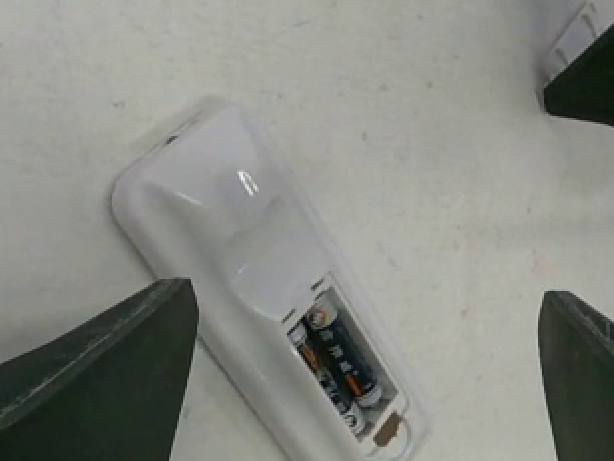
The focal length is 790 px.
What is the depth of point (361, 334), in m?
0.240
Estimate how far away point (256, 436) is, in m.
0.236
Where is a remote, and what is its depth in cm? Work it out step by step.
Pixel: (236, 226)
Edges: (215, 361), (344, 267)
Size in pixels = sqrt((344 - 215)**2 + (361 - 267)**2) = 160 px
Physical size ~ 4.6 cm
Distance from the camera = focal length * physical size / size in pixels = 790 * 4.6 / 160 = 22.7 cm
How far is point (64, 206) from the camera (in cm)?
19.6
